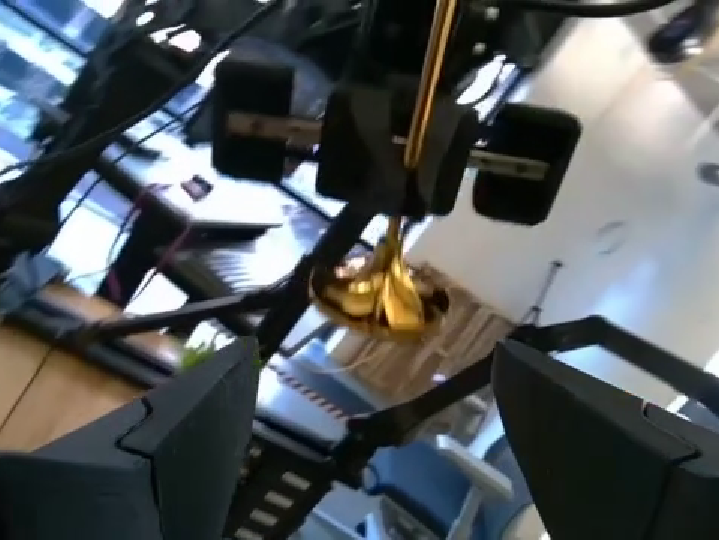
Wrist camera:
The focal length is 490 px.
Seen from the camera, the surface at (202, 512) lies at a depth of 0.072 meters.
Looking through the camera, the surface at (223, 290) is about 0.981 meters away.
Seen from the camera, the surface at (219, 492) lies at a depth of 0.079 meters.
The real-world distance between the surface at (202, 512) and the surface at (252, 123) is approximately 0.208 meters.
The depth of the surface at (9, 404) is 0.511 meters.
The additional distance from the camera to the surface at (196, 21), beyond the surface at (252, 123), is 0.243 meters.
The depth at the surface at (158, 440) is 0.060 meters.
The distance separating the surface at (223, 290) and the surface at (196, 21) is roughly 0.586 meters.
